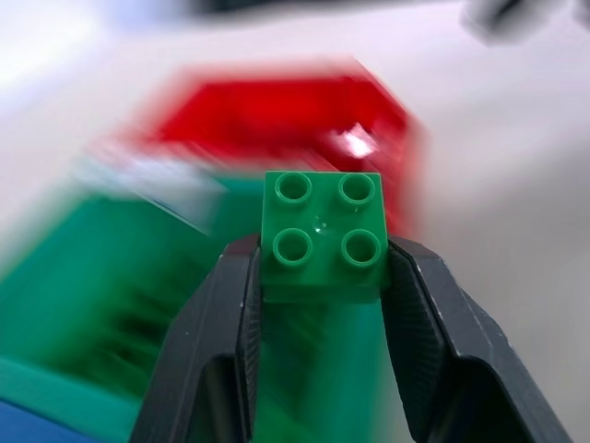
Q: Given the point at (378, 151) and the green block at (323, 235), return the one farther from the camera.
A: The point at (378, 151)
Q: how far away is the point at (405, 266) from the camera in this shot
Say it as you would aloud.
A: Three inches
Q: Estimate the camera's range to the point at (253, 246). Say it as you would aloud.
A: Three inches
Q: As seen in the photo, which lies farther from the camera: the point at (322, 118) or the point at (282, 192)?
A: The point at (322, 118)
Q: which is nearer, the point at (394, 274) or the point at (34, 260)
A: The point at (394, 274)
